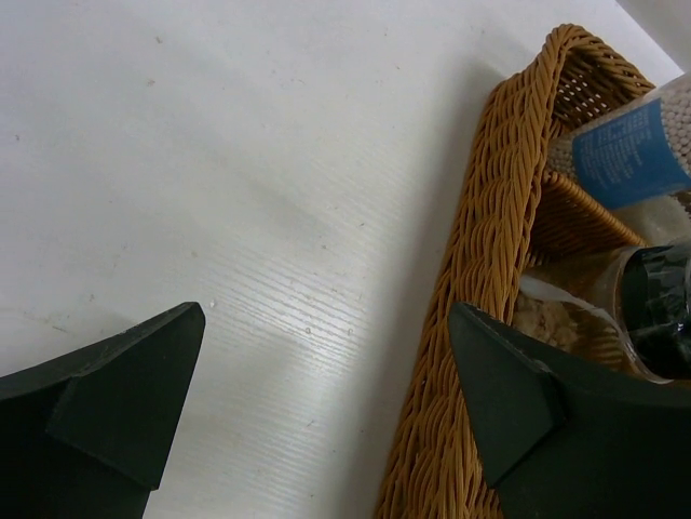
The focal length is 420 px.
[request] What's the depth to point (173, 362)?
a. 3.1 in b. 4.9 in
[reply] b
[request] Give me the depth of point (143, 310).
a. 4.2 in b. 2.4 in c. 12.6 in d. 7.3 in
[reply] d
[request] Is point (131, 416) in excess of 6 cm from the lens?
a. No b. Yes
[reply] b
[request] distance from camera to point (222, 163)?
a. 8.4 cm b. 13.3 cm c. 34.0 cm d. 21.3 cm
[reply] d
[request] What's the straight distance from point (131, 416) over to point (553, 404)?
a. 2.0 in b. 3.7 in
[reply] b
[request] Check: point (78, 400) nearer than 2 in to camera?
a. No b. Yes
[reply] a
